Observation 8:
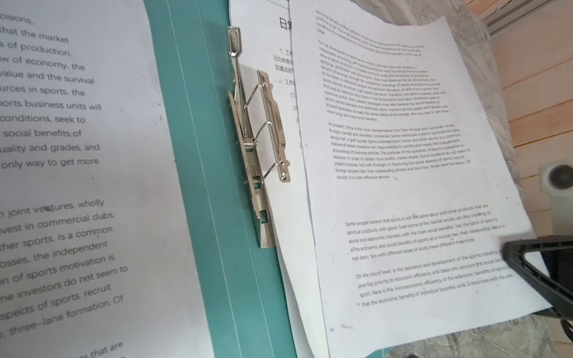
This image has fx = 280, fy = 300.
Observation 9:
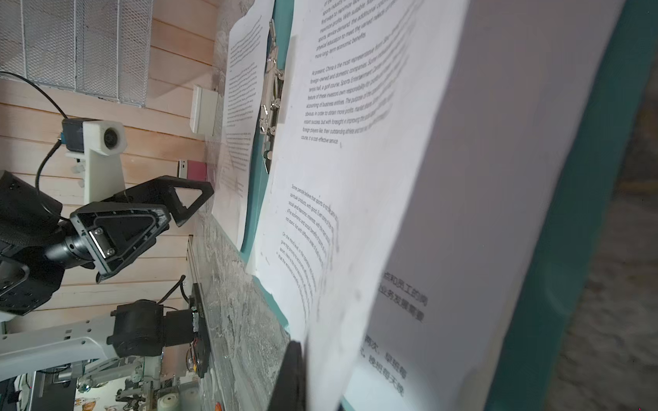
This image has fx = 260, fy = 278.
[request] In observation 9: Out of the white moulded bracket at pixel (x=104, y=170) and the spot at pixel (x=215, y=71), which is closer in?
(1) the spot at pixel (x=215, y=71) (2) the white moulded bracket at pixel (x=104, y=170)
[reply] 2
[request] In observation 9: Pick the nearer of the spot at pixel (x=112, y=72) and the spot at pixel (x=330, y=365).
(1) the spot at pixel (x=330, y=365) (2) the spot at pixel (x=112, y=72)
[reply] 1
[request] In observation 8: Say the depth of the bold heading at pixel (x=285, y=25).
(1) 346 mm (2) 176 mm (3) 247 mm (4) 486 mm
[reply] 3
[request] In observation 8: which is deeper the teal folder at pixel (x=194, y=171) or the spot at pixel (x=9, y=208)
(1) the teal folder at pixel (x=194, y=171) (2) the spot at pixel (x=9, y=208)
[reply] 1
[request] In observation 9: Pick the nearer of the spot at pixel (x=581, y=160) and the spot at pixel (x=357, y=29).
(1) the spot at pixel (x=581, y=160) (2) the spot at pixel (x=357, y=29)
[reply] 1
